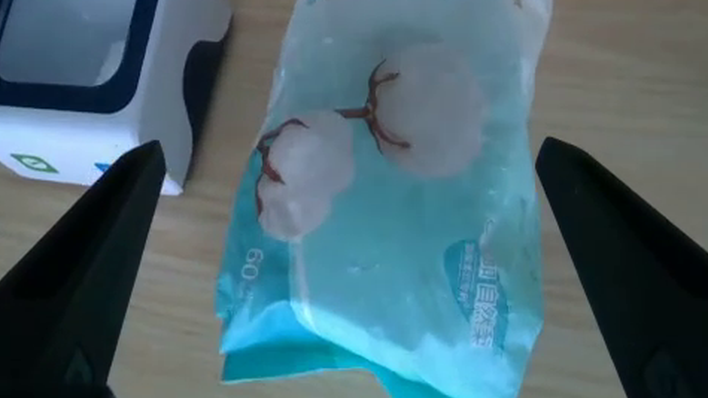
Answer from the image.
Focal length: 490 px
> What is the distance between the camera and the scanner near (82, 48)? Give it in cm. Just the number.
19.3
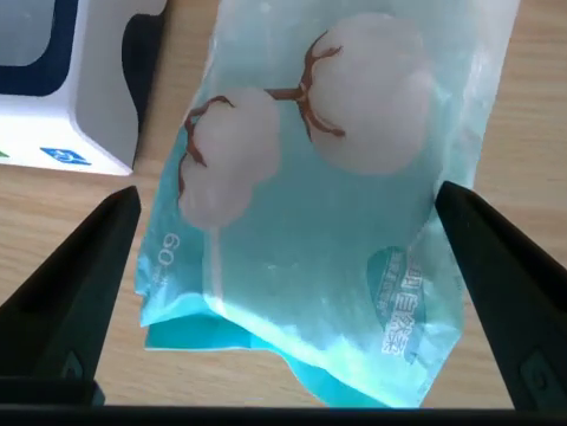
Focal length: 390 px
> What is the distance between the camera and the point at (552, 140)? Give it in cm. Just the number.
17.3
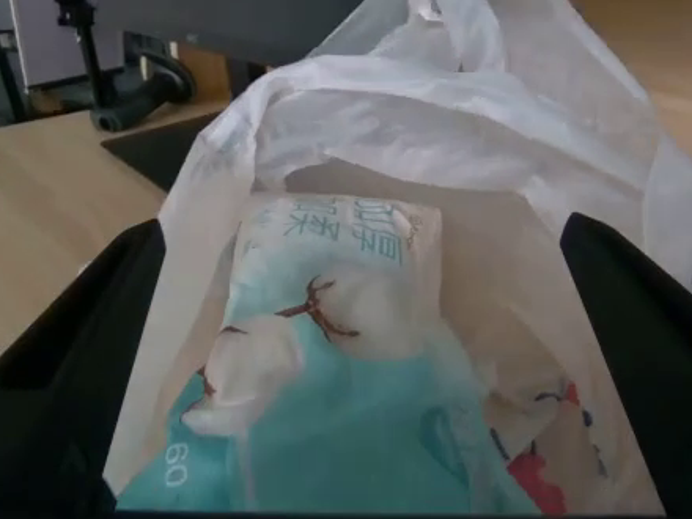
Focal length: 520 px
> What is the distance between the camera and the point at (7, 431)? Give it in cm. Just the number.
6.4
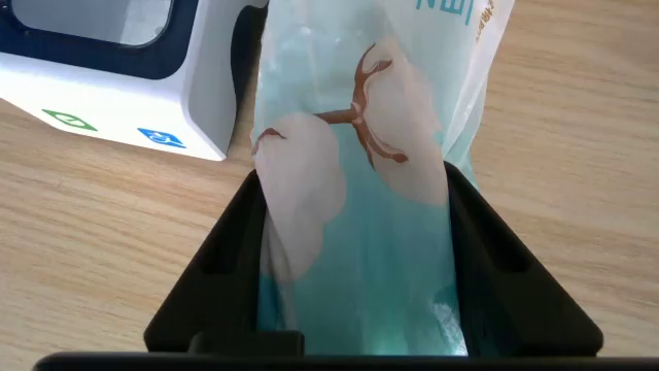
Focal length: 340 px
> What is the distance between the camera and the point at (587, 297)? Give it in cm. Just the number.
15.8
